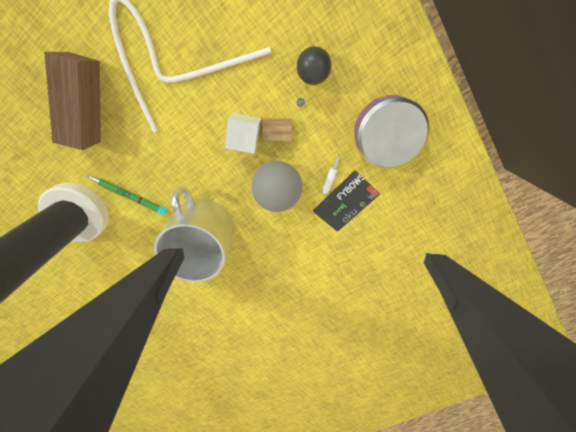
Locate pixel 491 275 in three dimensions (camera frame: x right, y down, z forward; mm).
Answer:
(335, 98, 506)

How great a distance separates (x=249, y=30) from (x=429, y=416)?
229.7 cm

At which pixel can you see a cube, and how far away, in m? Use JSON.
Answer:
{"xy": [242, 132], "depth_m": 0.367}

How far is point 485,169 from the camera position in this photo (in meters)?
0.421

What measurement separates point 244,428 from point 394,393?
36.3cm

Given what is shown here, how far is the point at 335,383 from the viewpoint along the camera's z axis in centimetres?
64.6

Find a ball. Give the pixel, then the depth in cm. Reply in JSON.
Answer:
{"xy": [313, 66], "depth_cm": 32.9}

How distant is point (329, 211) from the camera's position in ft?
1.490

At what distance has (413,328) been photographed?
22.31 inches

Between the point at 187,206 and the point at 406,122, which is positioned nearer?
the point at 406,122

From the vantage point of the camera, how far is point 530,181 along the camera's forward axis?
100.5cm

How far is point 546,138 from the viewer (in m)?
0.784

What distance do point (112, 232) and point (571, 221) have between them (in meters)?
1.605

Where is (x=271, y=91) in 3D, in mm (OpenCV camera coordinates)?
(-20, -153, 379)

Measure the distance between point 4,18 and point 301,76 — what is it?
0.343 meters

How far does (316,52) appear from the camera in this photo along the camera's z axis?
0.328 m

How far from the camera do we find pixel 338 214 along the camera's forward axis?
0.457m

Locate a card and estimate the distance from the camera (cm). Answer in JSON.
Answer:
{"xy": [346, 201], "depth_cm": 44.6}

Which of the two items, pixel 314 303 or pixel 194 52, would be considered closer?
pixel 194 52

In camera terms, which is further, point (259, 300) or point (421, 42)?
point (259, 300)

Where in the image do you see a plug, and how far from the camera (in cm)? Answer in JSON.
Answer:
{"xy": [330, 177], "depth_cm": 42.0}

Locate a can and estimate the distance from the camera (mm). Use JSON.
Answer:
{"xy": [391, 131], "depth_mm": 365}

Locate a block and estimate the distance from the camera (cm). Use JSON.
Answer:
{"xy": [277, 129], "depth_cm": 38.7}
